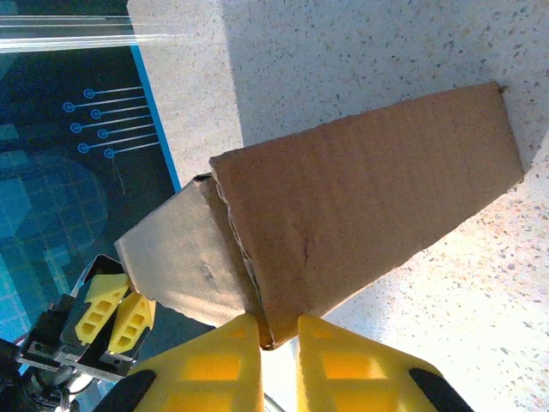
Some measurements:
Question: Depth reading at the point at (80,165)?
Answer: 23.5 inches

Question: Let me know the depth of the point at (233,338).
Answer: 3.0 inches

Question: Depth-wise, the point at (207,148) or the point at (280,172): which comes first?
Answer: the point at (280,172)

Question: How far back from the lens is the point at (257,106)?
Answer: 13.3 inches

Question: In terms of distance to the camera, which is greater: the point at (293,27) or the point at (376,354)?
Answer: the point at (293,27)

